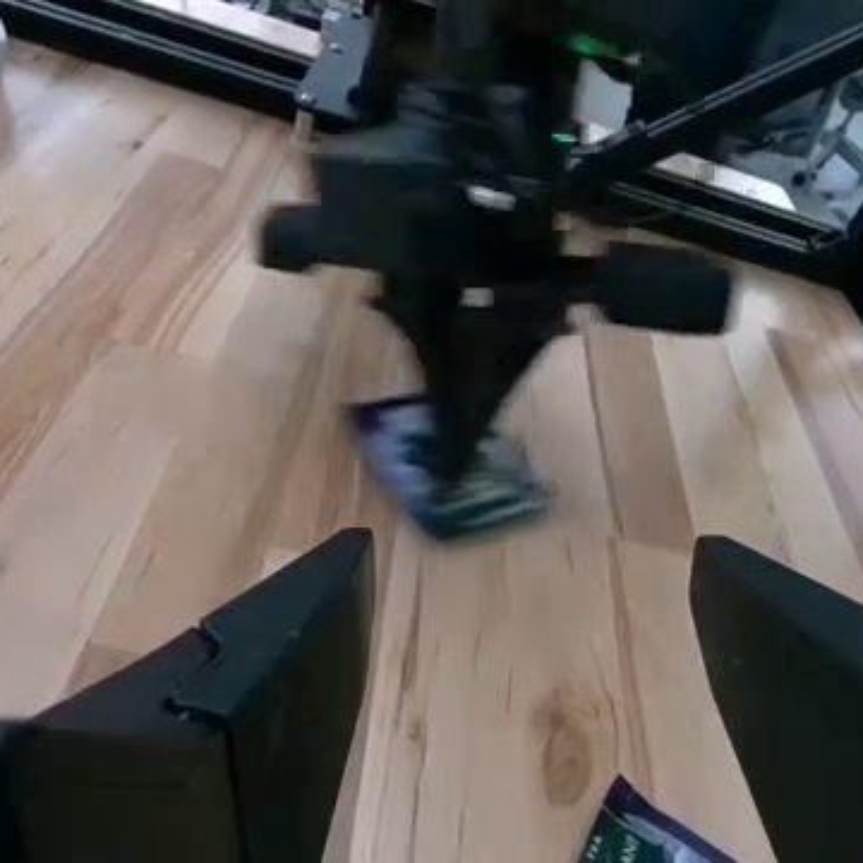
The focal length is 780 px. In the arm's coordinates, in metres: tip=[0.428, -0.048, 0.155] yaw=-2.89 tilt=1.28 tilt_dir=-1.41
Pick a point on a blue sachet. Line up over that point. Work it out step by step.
Blue sachet: pixel (454, 487)
Spot straight below the gripper: below the image
Error right in the image ~ 0.017 m
Error up in the image ~ 0.167 m
Image right, in the arm's axes = (cos(yaw), sin(yaw)) = (cos(-2.89), sin(-2.89)) = (-0.969, -0.249)
Image up, in the arm's axes = (-sin(yaw), cos(yaw)) = (0.249, -0.969)
Move = error right * image right + error up * image up = 0.017 * (-0.969, -0.249) + 0.167 * (0.249, -0.969) = (0.025, -0.166) m
Goal = tip + move = (0.428, -0.048) + (0.025, -0.166) = (0.453, -0.214) m
Length of the move = sqrt(0.025**2 + (-0.166)**2) = 0.168 m
Lined up before the move (within 0.02 m)? 0.168 >= 0.02, so no
